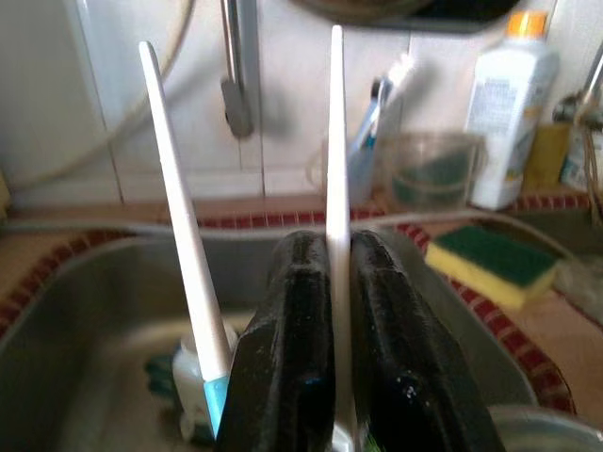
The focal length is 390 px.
- Would you say the surface at column 305, row 241 sits under 160mm away from the camera?
- Yep.
- Tell me how far into the scene the green-and-yellow sponge @ column 490, row 267 sits, measured from the camera. No need to be exact.
- About 327mm.
- For this image, determine the depth of the surface at column 529, row 292. No need to be exact.
- About 311mm.
- What's farther from the viewpoint: the surface at column 284, row 279 or the surface at column 2, row 292?
- The surface at column 2, row 292.
- What distance is there between the surface at column 284, row 279 and the green-and-yellow sponge @ column 490, row 267? No need to be exact.
- About 306mm.
- The surface at column 31, row 99 — depth? No need to be exact.
- About 430mm.
- What's the 3D distance the surface at column 31, row 99 to the surface at column 529, row 292? No need to be exact.
- About 549mm.
